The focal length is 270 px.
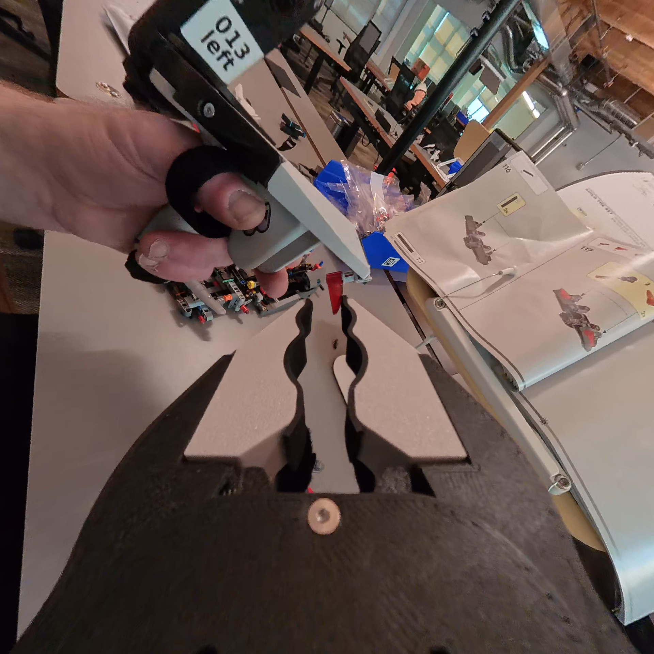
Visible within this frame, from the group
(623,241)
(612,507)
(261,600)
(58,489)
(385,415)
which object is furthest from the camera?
(623,241)

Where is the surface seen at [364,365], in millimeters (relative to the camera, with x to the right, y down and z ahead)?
(12, 13, 90)

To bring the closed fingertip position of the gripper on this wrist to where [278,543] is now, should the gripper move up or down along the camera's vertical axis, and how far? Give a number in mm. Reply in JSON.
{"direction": "down", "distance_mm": 51}

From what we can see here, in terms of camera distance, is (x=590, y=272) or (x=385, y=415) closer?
(x=385, y=415)

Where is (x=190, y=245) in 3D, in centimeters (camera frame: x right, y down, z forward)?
(-8.1, -4.8, 16.3)

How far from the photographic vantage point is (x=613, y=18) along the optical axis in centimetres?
411.3

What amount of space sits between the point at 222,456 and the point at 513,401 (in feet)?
0.93

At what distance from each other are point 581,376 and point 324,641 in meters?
0.33

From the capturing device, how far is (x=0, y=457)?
19.3 centimetres

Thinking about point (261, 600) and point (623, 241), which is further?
point (623, 241)

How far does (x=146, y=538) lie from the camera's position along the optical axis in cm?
4.6

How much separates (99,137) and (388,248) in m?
0.51

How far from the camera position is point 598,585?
43.7cm

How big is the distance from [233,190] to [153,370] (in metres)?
0.22

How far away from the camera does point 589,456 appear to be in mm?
240

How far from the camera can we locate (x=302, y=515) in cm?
5.0

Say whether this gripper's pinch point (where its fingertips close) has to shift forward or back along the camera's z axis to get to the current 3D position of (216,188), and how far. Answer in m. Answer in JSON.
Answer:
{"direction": "back", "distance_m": 0.024}

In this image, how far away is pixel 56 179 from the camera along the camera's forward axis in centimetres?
14.5

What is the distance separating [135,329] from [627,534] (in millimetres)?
487

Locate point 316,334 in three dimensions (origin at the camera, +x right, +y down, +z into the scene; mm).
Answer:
(-16, 11, 426)

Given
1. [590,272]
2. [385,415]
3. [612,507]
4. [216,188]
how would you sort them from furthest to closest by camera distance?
[590,272] > [612,507] > [216,188] > [385,415]

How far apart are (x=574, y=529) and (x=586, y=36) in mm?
8459

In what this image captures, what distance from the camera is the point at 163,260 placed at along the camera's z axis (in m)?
0.16

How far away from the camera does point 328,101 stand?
461.9 centimetres

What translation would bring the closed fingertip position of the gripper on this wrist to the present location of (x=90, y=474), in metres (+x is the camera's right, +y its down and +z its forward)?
(-0.181, 0.127, 0.057)

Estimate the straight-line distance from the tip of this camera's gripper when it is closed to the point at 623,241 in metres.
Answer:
0.38
